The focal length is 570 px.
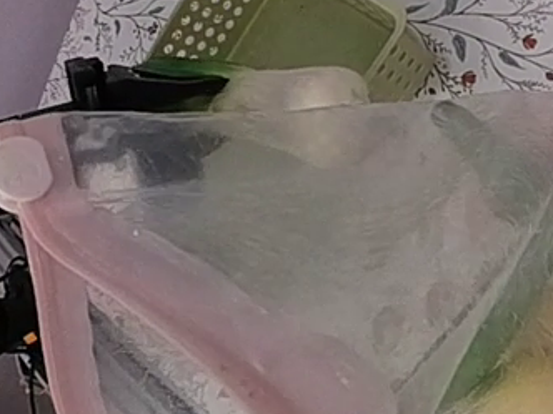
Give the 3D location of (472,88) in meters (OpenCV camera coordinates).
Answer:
(0.142, -0.085, 0.389)

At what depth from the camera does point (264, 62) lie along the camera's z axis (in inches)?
19.52

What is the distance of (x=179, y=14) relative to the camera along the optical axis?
0.47 metres

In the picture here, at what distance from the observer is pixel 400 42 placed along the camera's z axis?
14.34 inches

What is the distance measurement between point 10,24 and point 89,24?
0.418 feet

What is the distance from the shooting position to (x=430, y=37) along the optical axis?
41.4cm

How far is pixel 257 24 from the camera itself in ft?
1.63

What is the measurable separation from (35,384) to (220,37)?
20.79 inches

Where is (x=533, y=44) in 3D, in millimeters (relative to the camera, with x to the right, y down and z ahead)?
(182, -115, 363)

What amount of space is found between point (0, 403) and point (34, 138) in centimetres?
81.2

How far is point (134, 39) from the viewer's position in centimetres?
63.5

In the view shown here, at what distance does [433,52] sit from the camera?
1.349 ft

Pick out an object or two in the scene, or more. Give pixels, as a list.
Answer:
- pinkish zipper (197, 336)
- zip-top bag (330, 228)

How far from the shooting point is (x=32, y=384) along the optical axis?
711 mm
